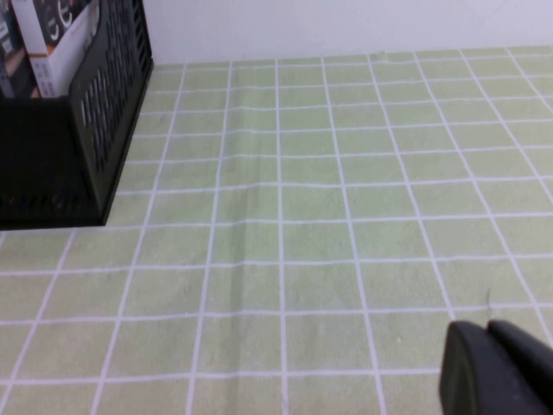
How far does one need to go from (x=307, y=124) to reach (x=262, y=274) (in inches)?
7.05

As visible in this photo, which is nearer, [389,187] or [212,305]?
[212,305]

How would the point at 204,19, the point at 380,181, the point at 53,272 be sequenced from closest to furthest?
the point at 53,272 → the point at 380,181 → the point at 204,19

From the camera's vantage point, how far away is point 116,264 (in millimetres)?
340

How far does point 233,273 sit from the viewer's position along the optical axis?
33.0 cm

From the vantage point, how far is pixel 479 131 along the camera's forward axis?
1.457 ft

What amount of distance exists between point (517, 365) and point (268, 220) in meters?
0.279

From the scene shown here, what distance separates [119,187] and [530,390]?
358mm

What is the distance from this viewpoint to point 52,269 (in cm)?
33.8

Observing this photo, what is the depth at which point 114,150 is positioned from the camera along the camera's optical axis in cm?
40.1

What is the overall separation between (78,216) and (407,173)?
244mm

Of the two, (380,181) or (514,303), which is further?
(380,181)

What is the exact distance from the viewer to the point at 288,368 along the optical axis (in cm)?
27.9

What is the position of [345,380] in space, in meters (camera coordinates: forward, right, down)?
(0.274, 0.039, 0.087)

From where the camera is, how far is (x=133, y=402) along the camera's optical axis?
0.877 feet

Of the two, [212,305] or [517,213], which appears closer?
[212,305]

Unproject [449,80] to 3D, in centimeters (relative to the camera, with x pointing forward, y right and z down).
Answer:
(50.8, 17.4, -12.9)

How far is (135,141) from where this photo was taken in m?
0.449

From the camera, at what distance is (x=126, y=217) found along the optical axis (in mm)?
374

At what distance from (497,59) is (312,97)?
0.202 meters

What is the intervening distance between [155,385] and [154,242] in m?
0.108

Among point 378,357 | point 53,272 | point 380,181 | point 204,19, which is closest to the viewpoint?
point 378,357

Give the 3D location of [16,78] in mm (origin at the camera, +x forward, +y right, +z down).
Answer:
(316, -152, -82)
